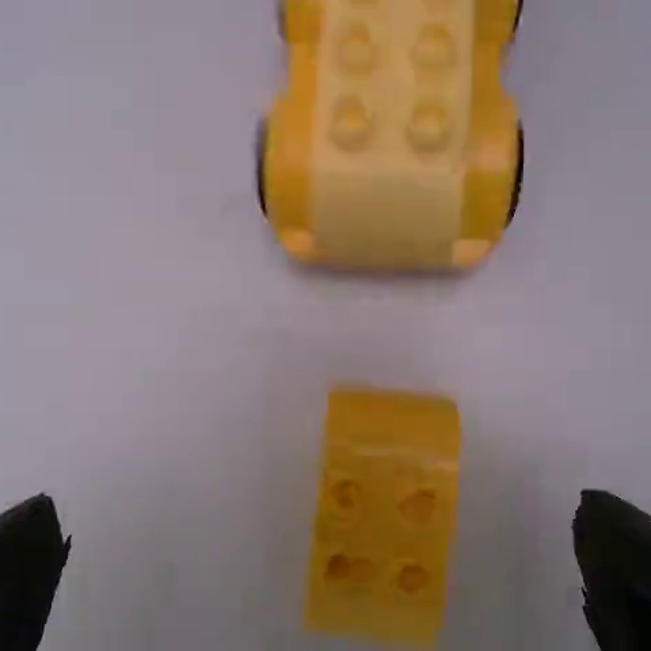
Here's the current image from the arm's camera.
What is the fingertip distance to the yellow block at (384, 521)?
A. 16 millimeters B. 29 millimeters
B. 29 millimeters
